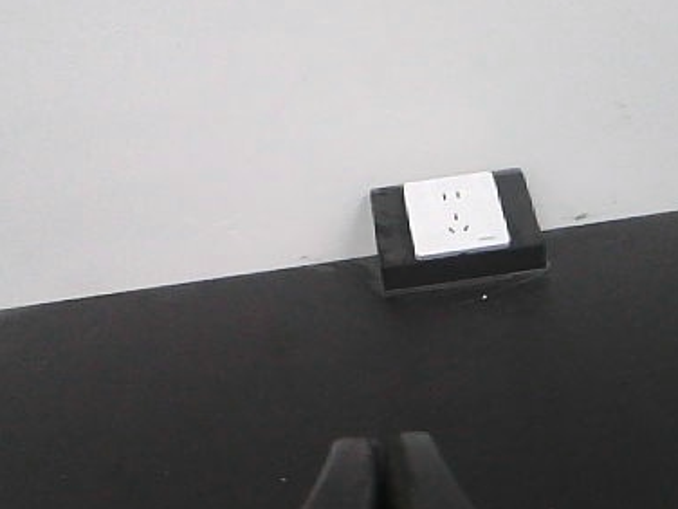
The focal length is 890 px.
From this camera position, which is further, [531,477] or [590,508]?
[531,477]

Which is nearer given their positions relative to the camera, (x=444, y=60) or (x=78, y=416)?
(x=78, y=416)

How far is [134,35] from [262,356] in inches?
11.84

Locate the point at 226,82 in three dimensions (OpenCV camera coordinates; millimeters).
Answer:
(-99, -151, 792)

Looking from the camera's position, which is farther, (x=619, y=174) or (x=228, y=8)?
(x=619, y=174)

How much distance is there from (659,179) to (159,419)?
514 mm

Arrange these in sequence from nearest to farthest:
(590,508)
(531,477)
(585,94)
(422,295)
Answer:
1. (590,508)
2. (531,477)
3. (422,295)
4. (585,94)

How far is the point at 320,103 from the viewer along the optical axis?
2.628 ft

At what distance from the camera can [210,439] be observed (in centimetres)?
59.4

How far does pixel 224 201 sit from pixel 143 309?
0.123 m

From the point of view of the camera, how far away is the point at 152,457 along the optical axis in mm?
585

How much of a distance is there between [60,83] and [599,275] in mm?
490

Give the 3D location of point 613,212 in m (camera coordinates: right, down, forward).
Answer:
(0.265, -0.041, 0.849)

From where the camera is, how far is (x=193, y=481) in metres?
0.553

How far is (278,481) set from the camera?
541 millimetres

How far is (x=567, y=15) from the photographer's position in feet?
2.545

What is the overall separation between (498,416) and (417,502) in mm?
488

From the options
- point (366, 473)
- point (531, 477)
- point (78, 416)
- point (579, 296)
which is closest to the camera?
point (366, 473)

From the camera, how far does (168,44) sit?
778 mm

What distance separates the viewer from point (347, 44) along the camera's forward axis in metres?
0.782

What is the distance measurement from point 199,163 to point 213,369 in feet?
0.715

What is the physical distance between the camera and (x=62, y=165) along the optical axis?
814 mm

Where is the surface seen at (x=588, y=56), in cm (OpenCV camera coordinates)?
(22.3, -17.6, 79.1)
